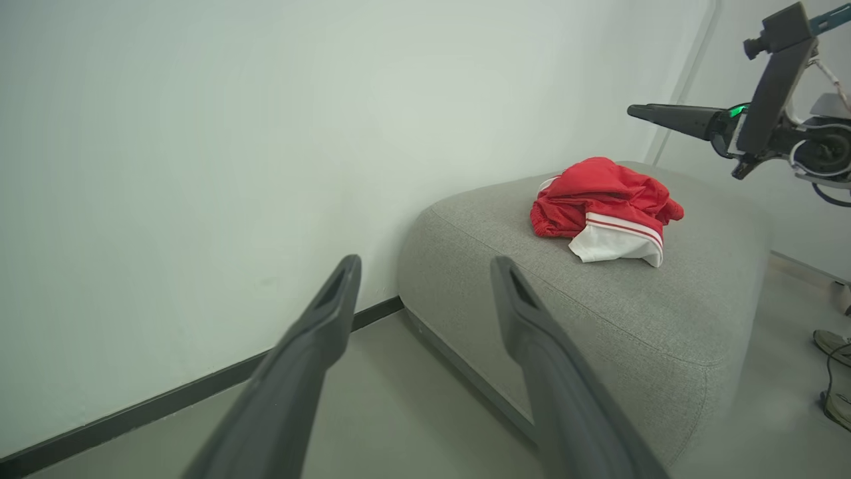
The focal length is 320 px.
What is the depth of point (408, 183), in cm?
65.7
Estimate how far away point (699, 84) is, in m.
1.203
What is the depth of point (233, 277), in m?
0.507
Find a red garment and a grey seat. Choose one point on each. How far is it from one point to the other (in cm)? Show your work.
Red garment: pixel (598, 187), depth ≈ 48.2 cm
Grey seat: pixel (657, 323), depth ≈ 40.1 cm
Offset across the image ≈ 19.3 cm
Depth offset = 48.2 − 40.1 = 8.1 cm
Straight-line distance = √(offset across the image² + depth offset²) = √(19.3² + 8.1²) = 20.9 cm
